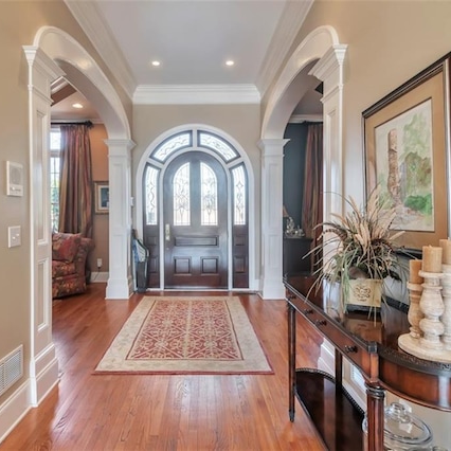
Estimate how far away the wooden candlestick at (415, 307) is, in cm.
100.8
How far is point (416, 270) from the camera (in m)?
1.021
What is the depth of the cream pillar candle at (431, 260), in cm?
94.9
